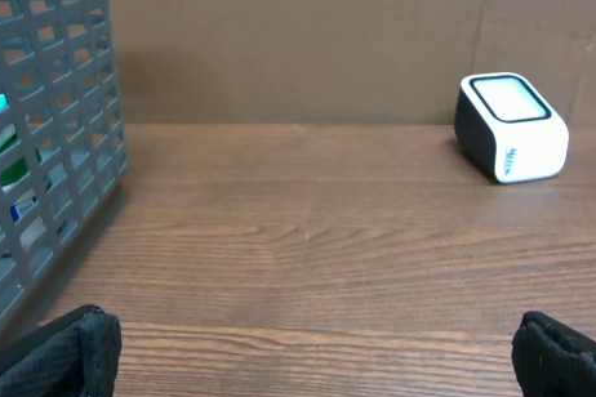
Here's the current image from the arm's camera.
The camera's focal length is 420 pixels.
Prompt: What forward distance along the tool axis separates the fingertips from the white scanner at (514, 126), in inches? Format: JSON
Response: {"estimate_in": 14.0}

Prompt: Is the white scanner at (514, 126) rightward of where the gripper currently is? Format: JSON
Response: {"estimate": true}

